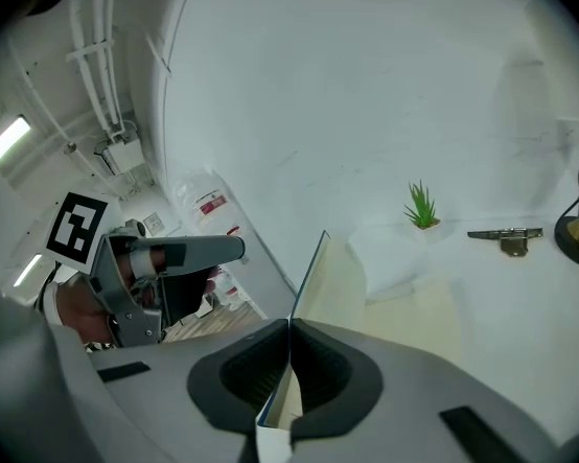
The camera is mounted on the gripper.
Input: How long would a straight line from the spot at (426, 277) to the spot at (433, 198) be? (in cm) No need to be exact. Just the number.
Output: 20
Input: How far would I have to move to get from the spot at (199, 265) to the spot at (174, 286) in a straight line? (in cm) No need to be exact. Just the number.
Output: 6
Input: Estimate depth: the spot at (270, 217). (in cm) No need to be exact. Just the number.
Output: 81
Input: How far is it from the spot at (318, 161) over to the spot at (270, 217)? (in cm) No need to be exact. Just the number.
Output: 43
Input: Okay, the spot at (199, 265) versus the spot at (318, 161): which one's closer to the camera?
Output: spot at (199, 265)
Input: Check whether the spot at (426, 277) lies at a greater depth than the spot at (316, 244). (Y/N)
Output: N
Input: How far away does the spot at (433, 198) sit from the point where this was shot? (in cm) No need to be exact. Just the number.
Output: 29
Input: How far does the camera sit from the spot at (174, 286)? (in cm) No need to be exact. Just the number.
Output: 15
